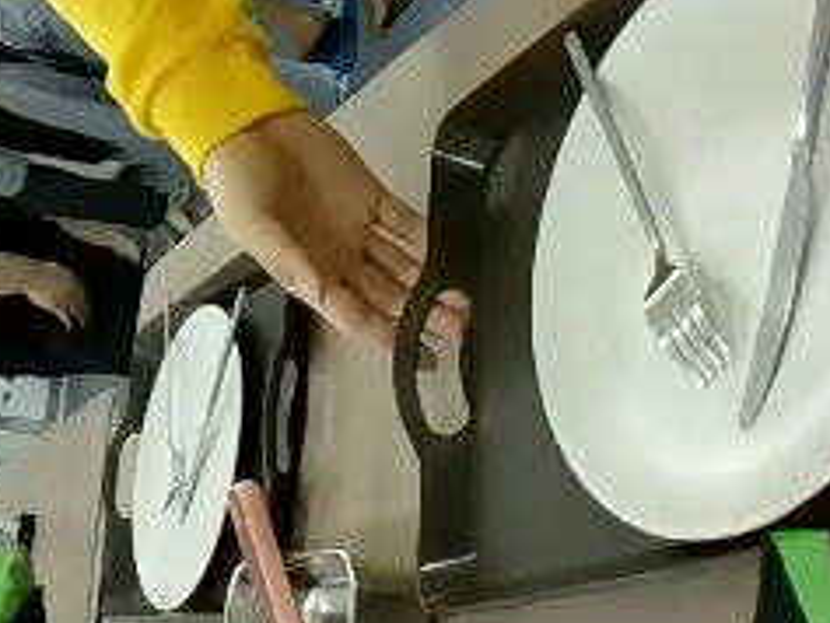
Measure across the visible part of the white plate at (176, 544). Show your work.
Real size ≈ 25.5 cm
Edges: (162, 606), (212, 306)
Size in the image = √((212 − 162)² + (606 − 306)²) = 304 px
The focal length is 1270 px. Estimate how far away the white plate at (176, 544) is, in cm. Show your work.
Distance from the camera = focal length × real size ÷ size in the image = 1270 × 25.5 ÷ 304 = 106.5 cm
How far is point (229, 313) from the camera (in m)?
1.024
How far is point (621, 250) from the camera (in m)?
0.572
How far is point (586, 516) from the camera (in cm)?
57.3
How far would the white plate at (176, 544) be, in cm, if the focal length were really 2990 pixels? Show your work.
Distance from the camera = focal length × real size ÷ size in the image = 2990 × 25.5 ÷ 304 = 250.8 cm
